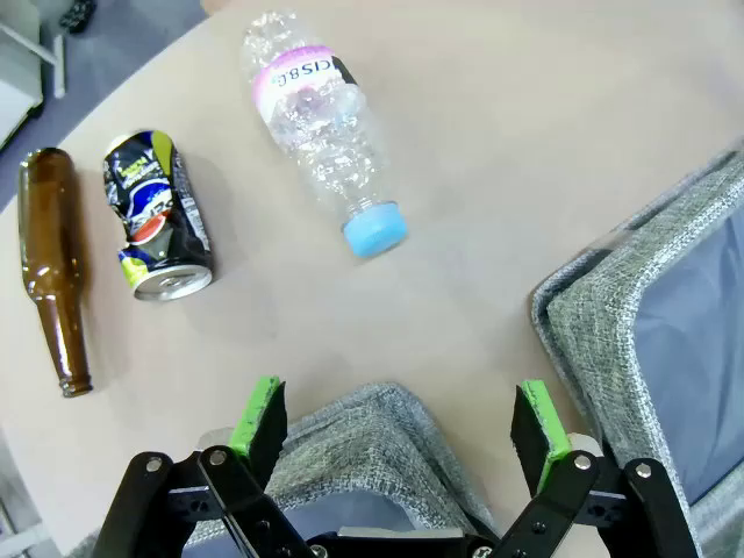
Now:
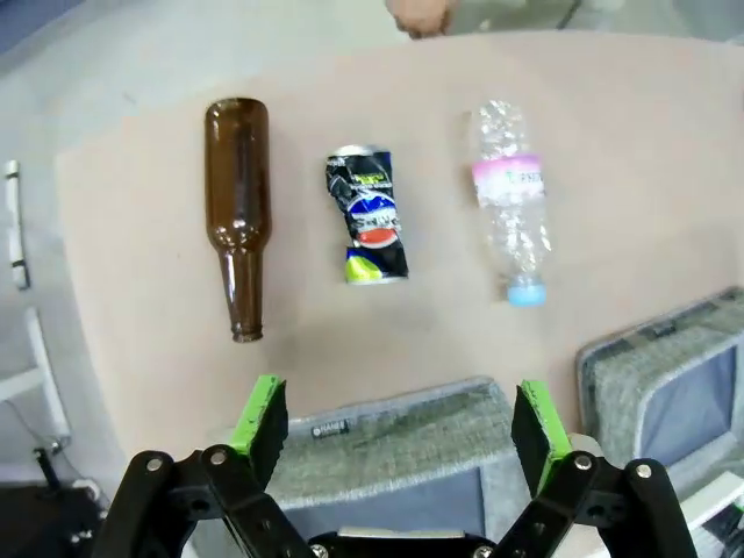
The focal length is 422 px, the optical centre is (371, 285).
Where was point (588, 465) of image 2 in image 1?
on the gripper
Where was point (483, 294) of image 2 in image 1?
[333, 261]
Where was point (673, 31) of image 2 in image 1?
out of view
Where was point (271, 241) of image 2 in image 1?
[96, 287]
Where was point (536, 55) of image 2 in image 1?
out of view
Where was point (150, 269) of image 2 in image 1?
[25, 346]
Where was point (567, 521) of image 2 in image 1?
on the gripper
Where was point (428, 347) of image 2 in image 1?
[280, 358]
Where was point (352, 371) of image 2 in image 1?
[201, 413]
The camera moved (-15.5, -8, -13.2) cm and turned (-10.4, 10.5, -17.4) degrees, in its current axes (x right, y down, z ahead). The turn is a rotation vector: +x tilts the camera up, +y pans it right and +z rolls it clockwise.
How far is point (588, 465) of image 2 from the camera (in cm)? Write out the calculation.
Same point in image 1: it moves with the camera, so can't triangulate
Depth by eye ≈ 9.1 cm
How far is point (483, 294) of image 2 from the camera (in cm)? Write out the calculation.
Same point in image 1: (333, 261)
Lens distortion: small
Without the rotation = (333, 261) rotated by (10.4, -10.5, 17.4) degrees = (273, 158)
Parallax in x = 273 - 483 = -210 px
Pixels from centre = 273 - 371 = -98 px
Depth = (focal length · move right - pixels from centre · move ahead) / parallax = (422 · (-15.5) - (-98) · (-13.2)) / (-210) = (-6541 - 1293.6) / (-210) = -7834.6 / (-210) = 37.3 cm
